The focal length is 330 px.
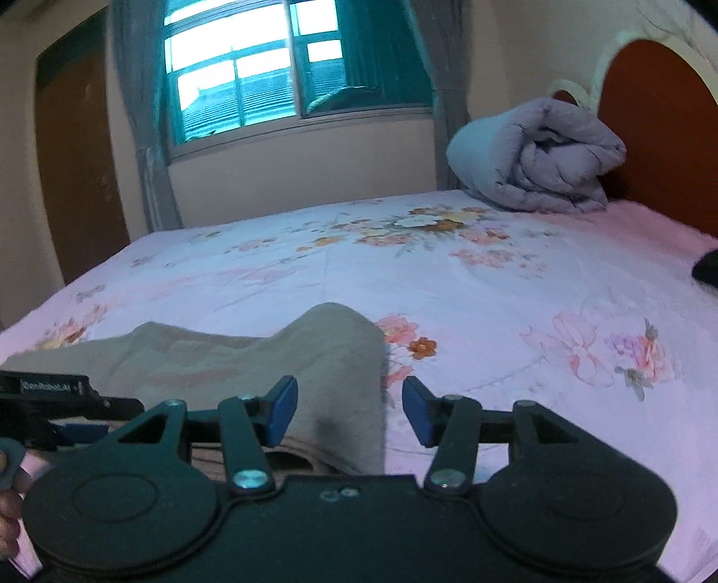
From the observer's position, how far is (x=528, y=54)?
1.146 meters

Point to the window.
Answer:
(251, 76)

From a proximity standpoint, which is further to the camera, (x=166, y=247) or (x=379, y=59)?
(x=379, y=59)

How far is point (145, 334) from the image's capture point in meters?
0.383

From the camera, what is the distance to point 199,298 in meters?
0.546

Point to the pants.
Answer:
(332,354)

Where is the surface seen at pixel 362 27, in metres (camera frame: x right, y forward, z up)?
(0.052, 1.464, 1.657)

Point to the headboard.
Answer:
(664, 117)

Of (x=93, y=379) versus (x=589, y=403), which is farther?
(x=93, y=379)

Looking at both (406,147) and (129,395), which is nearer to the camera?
(129,395)

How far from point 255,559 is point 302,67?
211.3 cm

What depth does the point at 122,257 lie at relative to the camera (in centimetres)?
104.6

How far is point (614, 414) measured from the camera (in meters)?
0.199

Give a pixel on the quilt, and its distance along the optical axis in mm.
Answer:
(539,153), 761 mm

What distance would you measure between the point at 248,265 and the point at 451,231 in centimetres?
44.3

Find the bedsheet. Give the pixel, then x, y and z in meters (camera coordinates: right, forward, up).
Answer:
(449, 278), at (0.140, 0.475, 0.042)

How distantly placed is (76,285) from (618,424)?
1.282 meters

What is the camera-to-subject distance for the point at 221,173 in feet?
5.535

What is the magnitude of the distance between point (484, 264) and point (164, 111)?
2022 millimetres

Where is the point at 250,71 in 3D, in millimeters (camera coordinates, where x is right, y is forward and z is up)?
(-610, 1559, 1396)

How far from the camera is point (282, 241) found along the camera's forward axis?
32.02 inches

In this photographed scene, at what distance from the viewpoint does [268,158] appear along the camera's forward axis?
65.91 inches
